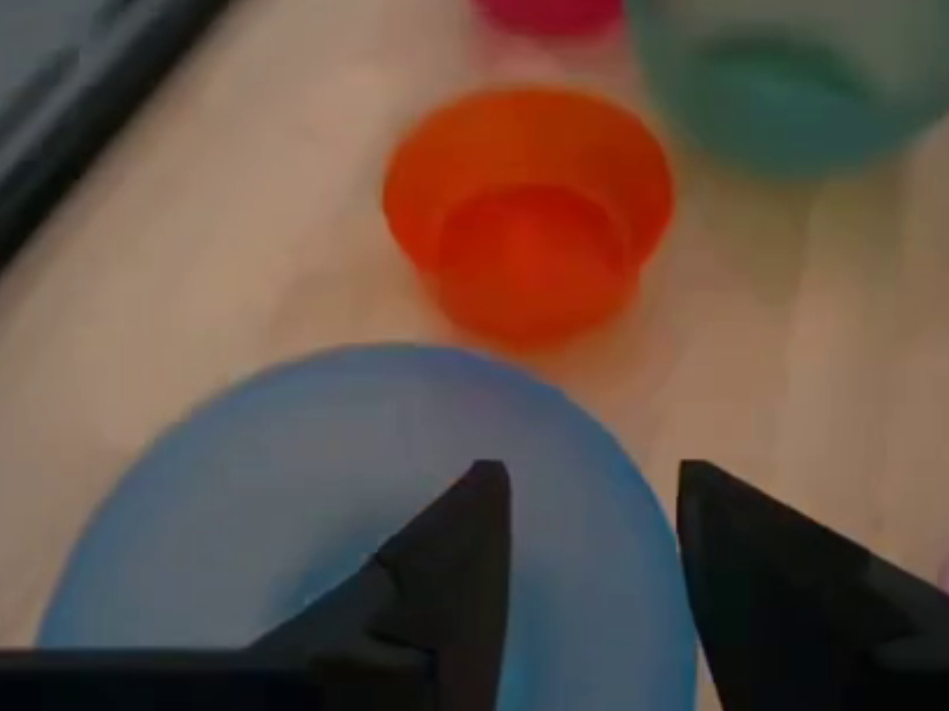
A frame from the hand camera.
| breadth of the orange bowl at pixel [530, 178] | 11.5 centimeters |
